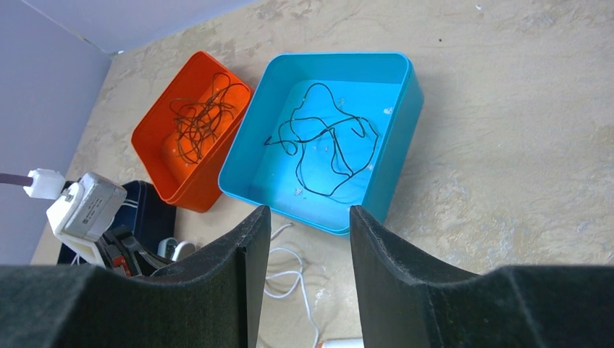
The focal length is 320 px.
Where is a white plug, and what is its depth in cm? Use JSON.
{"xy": [45, 188], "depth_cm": 22.4}
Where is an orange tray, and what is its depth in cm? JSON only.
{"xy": [190, 191], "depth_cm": 40.2}
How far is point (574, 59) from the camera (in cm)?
27.9
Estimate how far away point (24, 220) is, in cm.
66.7
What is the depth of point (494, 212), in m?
0.270
